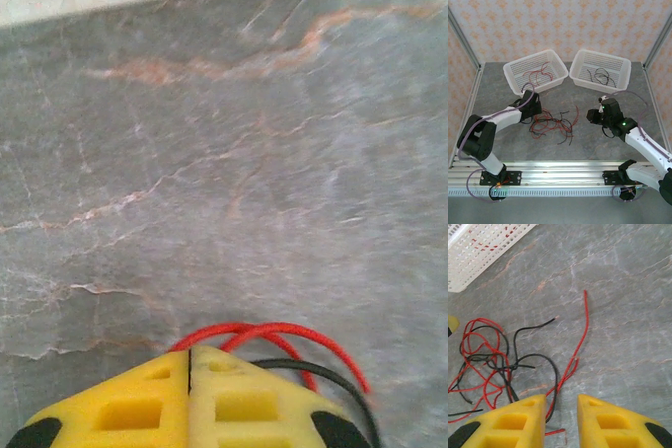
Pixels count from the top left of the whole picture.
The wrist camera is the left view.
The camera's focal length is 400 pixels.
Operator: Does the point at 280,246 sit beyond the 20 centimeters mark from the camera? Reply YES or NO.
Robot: NO
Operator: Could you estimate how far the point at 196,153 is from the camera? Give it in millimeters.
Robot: Roughly 152 millimeters
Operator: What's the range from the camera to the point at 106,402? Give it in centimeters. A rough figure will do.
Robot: Roughly 7 centimeters
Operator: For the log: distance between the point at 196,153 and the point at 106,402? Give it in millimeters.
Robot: Roughly 103 millimeters
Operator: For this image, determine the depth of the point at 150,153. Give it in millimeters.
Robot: Roughly 147 millimeters
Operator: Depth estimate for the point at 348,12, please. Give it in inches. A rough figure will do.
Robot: Roughly 7 inches
